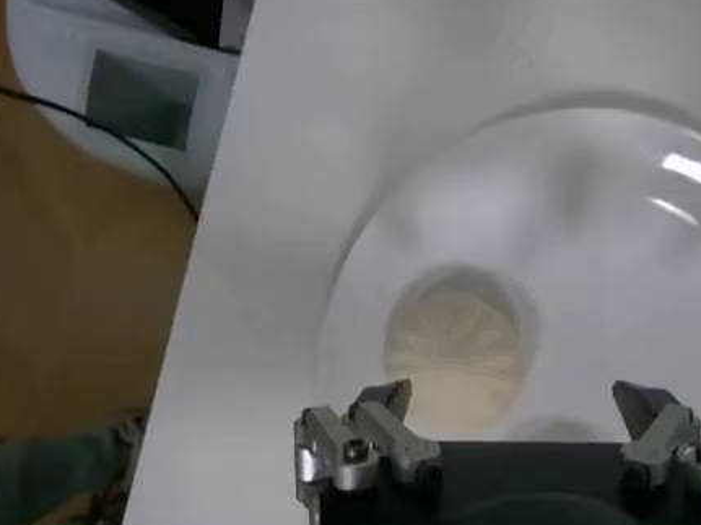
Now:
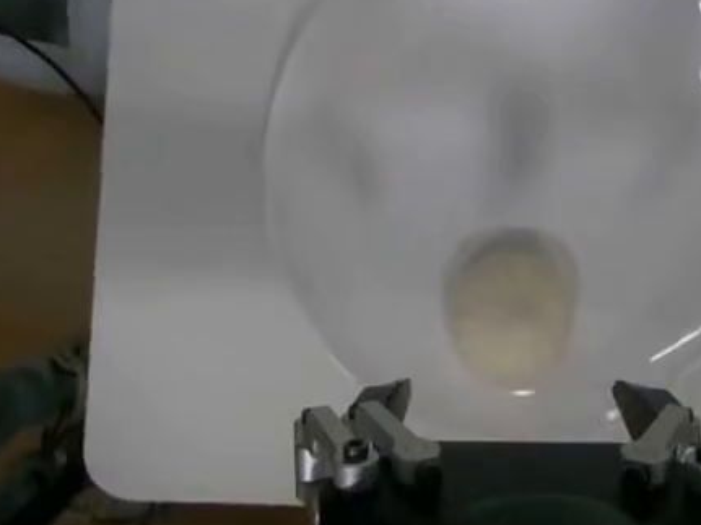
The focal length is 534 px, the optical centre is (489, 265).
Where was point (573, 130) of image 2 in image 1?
[638, 324]
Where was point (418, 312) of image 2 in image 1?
hidden
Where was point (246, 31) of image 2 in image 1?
[326, 205]
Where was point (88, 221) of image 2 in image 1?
[171, 298]
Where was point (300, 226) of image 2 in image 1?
[349, 400]
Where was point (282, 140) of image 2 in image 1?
[343, 315]
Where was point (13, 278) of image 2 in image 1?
[98, 343]
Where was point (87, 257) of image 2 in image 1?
[164, 331]
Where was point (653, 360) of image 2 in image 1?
out of view
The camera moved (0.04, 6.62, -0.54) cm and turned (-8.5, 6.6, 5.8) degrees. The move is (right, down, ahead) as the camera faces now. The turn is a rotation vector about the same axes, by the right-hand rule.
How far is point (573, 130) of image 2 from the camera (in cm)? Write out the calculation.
Match in image 1: (638, 324)
Lens distortion: small
Corrected for the turn = (638, 324) rotated by (8.5, -6.6, -5.8) degrees = (574, 232)
Parallax in y = 232 − 130 = 102 px
Pixels from centre = 232 − 265 = -33 px
Depth = (focal length × move down − pixels from centre × move ahead) ÷ parallax = (534 × 6.62 − (-33) × (-0.54)) ÷ 102 = (3535.08 − 17.82) ÷ 102 = 3517.26 ÷ 102 = 34.5 cm
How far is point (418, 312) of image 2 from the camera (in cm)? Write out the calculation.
Match in image 1: hidden, so can't triangulate
Depth by eye ≈ 33.8 cm
